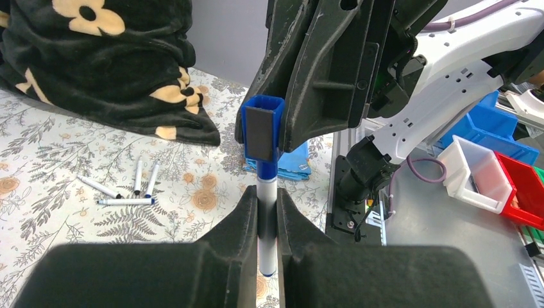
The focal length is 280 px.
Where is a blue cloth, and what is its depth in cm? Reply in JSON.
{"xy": [293, 167], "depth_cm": 59.1}
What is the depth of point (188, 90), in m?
0.619
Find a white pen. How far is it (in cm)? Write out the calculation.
Position in the image: (110, 192)
Edges: (78, 176), (120, 198)
Span in pixels = √((120 - 78)² + (198 - 176)²) = 47 px
True span ≈ 8.1 cm
Depth = focal length × true span / span in pixels = 280 × 8.1 / 47 = 48.3 cm
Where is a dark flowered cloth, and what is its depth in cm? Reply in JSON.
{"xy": [99, 54], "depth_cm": 49.1}
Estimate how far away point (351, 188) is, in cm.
56.0
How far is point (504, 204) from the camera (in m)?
0.650
